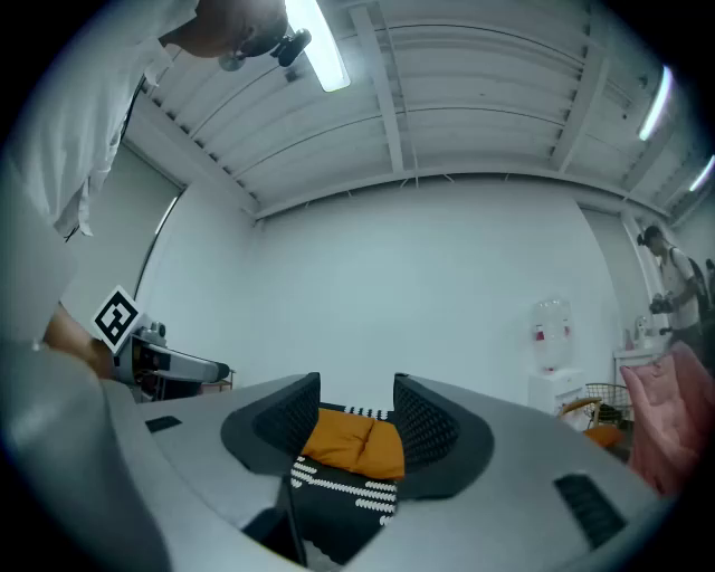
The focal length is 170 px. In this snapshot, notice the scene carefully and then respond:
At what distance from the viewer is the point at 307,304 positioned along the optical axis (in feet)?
4.979

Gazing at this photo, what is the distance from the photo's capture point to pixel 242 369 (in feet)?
4.857

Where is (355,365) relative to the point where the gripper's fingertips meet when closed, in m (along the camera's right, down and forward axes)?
(0.009, 0.518, 1.095)

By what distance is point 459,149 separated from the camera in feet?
4.270

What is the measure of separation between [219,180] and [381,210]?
193.9cm

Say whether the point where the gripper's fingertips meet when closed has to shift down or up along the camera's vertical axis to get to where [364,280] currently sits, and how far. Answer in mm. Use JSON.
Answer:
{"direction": "up", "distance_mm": 128}

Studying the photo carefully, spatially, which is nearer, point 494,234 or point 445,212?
point 494,234

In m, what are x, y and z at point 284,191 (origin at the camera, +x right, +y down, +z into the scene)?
(-0.942, -1.301, 1.954)

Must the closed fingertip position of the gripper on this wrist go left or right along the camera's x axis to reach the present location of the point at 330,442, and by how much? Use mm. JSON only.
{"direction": "left", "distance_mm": 135}

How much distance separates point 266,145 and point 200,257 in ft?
4.499

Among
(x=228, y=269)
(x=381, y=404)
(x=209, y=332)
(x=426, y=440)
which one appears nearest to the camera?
(x=426, y=440)

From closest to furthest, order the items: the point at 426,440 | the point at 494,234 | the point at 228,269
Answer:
1. the point at 426,440
2. the point at 494,234
3. the point at 228,269

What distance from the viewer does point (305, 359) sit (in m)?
1.333

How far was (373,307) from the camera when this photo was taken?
1.324m

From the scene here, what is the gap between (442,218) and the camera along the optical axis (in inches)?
55.95

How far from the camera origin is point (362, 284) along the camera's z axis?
1.427m

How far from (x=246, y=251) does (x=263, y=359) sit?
141.6 centimetres

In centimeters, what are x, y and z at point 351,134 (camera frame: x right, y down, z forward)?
(-4.1, -151.5, 130.3)

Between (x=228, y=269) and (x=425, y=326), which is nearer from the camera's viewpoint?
(x=425, y=326)

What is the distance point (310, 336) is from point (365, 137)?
197.0cm

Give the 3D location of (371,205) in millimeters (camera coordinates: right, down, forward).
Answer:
(174, -931, 1732)

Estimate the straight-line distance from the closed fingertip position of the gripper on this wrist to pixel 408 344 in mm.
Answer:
1163

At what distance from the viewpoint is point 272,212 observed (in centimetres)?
205.1

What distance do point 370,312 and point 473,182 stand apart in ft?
5.976

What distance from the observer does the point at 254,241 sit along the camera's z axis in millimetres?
2046

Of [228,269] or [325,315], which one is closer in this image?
[325,315]

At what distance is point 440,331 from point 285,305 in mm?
1392
